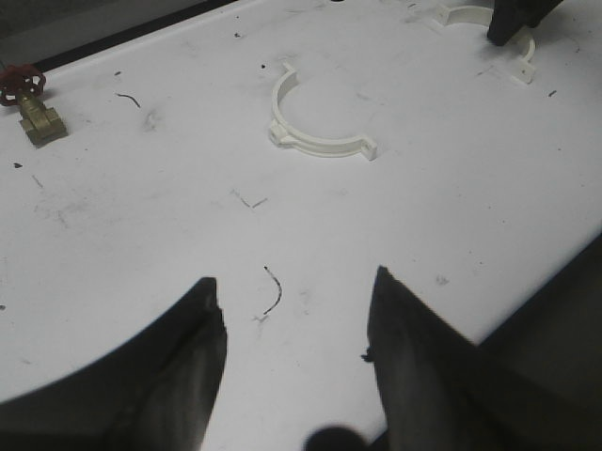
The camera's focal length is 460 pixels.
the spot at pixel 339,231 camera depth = 0.413 metres
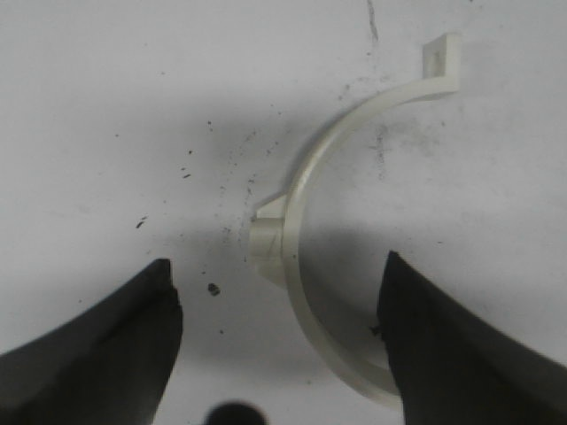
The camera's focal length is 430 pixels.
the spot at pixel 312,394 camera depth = 0.175 metres
